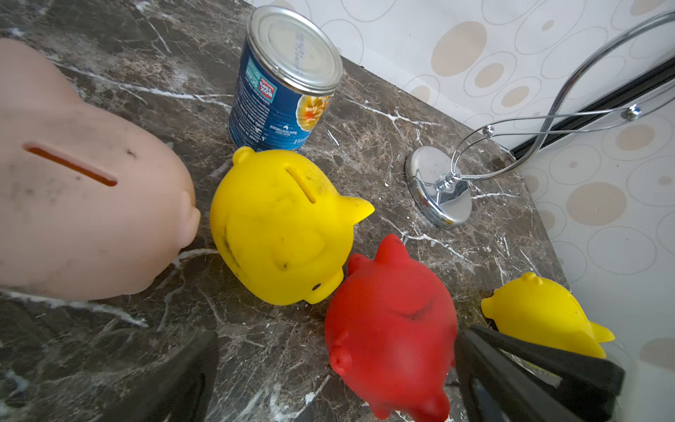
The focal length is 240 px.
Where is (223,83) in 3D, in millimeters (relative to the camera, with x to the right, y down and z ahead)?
(-132, -142, 283)

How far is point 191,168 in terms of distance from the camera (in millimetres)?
227

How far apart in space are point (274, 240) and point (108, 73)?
238 mm

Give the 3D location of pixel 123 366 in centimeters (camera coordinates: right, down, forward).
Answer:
(-14.1, 9.8, 15.7)

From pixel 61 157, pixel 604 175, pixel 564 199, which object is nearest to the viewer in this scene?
pixel 61 157

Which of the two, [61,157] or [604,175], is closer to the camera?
[61,157]

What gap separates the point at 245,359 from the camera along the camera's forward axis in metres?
0.192

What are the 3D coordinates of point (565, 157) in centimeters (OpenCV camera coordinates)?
(65.1, -14.0, 66.4)

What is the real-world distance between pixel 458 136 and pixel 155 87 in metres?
0.575

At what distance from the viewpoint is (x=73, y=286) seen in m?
0.117

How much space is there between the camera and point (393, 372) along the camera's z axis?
15.7 cm

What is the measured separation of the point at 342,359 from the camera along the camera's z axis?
169mm

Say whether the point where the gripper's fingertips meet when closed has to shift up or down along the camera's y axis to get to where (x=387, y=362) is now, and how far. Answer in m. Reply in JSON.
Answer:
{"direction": "down", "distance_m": 0.045}

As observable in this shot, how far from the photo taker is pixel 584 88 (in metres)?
0.574

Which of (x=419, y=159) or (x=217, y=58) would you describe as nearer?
(x=217, y=58)

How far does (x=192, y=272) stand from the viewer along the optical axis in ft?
0.645

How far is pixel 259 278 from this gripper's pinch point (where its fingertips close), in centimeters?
7.7

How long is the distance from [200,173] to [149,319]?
0.122m

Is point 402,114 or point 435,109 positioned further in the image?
point 435,109

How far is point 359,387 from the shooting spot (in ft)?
0.560

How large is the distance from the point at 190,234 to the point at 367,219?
0.708 ft

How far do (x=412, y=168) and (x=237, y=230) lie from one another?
316mm

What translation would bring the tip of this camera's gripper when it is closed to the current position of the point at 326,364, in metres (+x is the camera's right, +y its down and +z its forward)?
(-0.008, 0.085, 0.127)

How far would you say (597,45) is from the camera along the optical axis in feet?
1.613

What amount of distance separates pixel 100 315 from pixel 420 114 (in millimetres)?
552

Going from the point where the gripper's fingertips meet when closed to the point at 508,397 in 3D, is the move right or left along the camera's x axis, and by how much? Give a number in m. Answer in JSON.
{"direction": "right", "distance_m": 0.049}

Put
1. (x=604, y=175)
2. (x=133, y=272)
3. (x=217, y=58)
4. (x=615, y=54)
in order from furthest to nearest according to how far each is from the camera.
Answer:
(x=604, y=175), (x=615, y=54), (x=217, y=58), (x=133, y=272)
